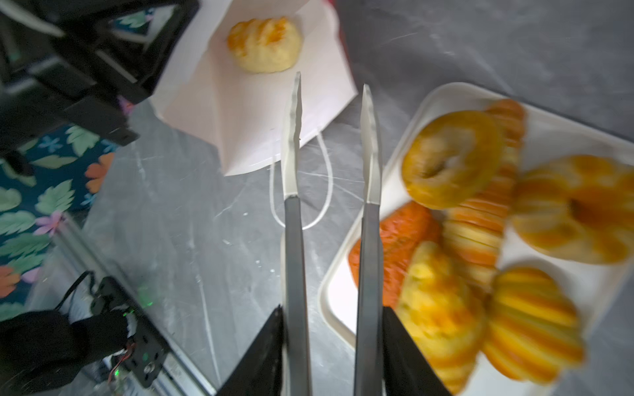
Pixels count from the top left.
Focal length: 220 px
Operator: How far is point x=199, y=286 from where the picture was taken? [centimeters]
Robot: Roughly 35 cm from the viewpoint.
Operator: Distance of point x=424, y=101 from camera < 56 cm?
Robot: yes
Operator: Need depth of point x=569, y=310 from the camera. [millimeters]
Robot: That's 181 mm.
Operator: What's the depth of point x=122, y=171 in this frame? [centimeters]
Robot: Close to 45 cm.
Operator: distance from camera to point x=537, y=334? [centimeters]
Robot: I'd estimate 18 cm.
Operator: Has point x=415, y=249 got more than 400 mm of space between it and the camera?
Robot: no
